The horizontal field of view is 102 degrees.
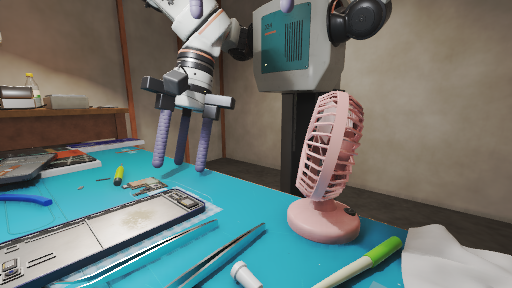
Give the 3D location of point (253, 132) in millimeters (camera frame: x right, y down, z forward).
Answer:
(-33, -153, 2792)

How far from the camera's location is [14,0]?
1477 millimetres

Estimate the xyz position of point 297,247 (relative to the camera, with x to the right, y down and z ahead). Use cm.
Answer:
(3.6, 9.1, 18.3)

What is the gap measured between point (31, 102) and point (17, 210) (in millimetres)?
1163

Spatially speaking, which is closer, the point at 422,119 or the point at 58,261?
the point at 58,261

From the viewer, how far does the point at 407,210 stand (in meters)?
1.63

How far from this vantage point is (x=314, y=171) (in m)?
0.21

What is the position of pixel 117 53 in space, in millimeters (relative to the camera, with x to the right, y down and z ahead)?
(-1317, -861, 1993)

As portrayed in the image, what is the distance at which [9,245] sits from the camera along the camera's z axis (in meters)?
0.18

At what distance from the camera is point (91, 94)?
6.158ft

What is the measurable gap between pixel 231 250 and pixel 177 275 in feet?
0.14

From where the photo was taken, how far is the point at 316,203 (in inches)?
8.22

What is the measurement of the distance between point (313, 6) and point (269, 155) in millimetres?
2127

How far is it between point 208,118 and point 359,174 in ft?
6.64

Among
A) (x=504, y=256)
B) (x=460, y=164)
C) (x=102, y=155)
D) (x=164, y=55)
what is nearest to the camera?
(x=504, y=256)

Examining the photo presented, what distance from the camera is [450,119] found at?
156.3 centimetres

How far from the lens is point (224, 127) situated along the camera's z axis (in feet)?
10.23

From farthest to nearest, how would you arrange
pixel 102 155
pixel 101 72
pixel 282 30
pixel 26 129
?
1. pixel 101 72
2. pixel 26 129
3. pixel 282 30
4. pixel 102 155

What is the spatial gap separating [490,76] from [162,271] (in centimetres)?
213.7

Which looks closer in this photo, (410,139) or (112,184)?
(112,184)

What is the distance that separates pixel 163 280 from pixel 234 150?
293.6cm

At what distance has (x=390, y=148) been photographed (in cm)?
183.4

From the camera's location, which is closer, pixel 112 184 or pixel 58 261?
pixel 58 261
